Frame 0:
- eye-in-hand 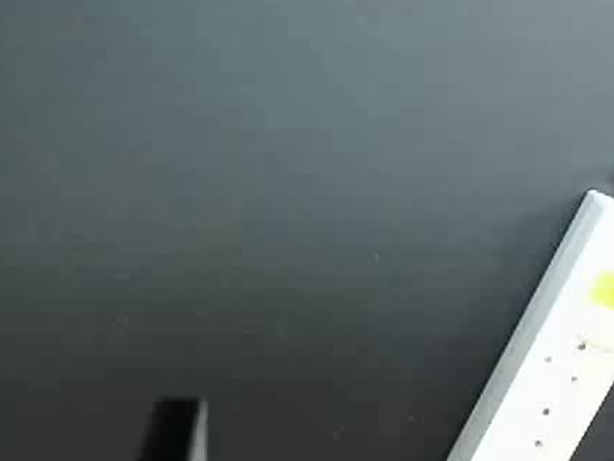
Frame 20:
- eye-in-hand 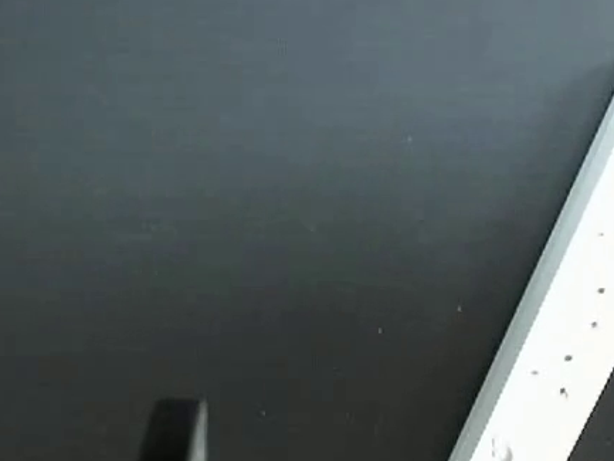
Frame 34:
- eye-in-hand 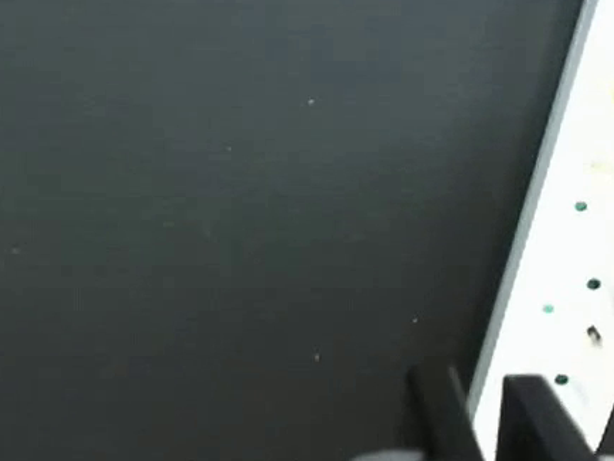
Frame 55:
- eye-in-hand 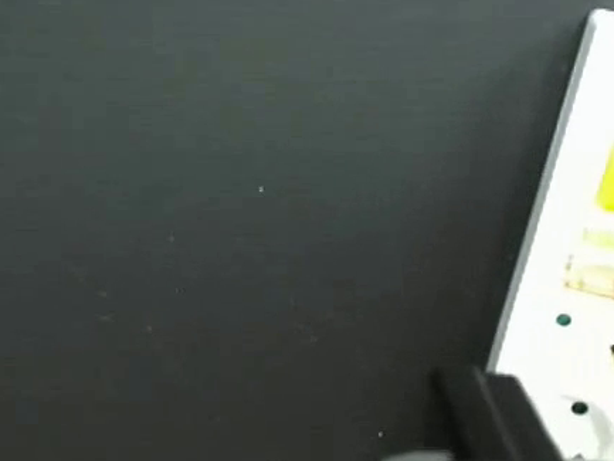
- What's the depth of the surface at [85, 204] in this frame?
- approx. 0.373m
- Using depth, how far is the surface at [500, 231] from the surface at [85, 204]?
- approx. 0.145m
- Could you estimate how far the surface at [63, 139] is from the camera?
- approx. 0.366m
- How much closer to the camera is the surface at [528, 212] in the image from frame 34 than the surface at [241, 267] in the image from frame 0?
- 0.179m
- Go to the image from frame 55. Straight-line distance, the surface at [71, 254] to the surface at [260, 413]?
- approx. 0.091m
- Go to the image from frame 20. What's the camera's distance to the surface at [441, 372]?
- approx. 0.593m
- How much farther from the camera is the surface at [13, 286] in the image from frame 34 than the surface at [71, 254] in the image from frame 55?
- 0.077m
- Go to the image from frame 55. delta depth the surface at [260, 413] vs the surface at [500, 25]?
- approx. 0.060m
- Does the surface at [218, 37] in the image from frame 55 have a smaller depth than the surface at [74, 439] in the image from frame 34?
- yep
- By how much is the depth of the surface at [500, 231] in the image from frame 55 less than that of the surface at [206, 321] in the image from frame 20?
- 0.236m
